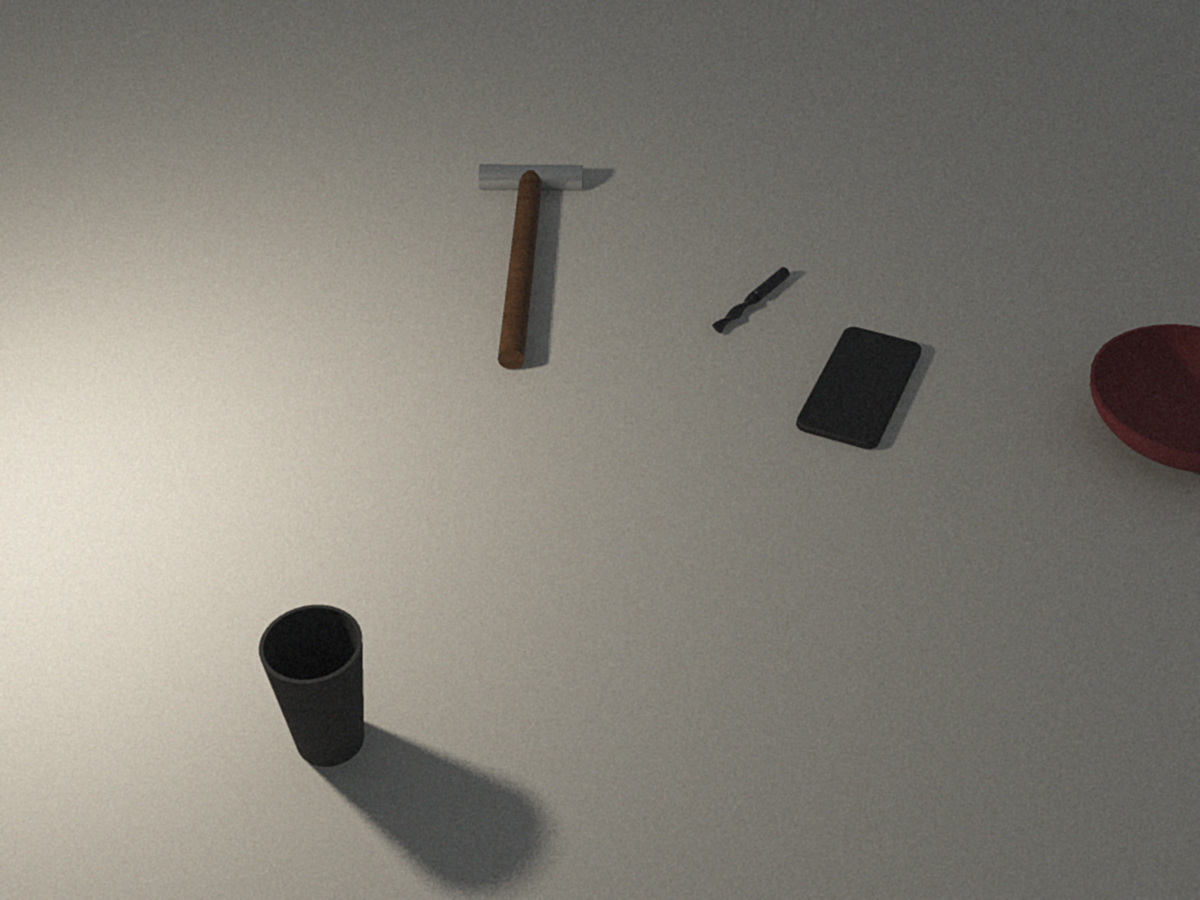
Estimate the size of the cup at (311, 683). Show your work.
Real span ≈ 11.8 cm
Edge pixels: (310, 605), (313, 764)
Span in the image = √((313 − 310)² + (764 − 605)²) = 159 px
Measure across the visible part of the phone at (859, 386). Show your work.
Real span ≈ 7.6 cm
Edge pixels: (823, 370), (896, 404)
Span in the image = √((896 − 823)² + (404 − 370)²) = 81 px
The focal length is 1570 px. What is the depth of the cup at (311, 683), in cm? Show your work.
Depth = focal length × real span ÷ span in the image = 1570 × 11.8 ÷ 159 = 116.5 cm
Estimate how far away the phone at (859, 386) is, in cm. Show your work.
Depth = focal length × real span ÷ span in the image = 1570 × 7.6 ÷ 81 = 147.3 cm
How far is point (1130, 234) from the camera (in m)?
1.615
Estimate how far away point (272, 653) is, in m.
1.096
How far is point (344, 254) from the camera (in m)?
1.602
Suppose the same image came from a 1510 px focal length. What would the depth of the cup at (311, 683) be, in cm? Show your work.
Depth = focal length × real span ÷ span in the image = 1510 × 11.8 ÷ 159 = 112.1 cm
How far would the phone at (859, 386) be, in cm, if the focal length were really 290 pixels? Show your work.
Depth = focal length × real span ÷ span in the image = 290 × 7.6 ÷ 81 = 27.2 cm
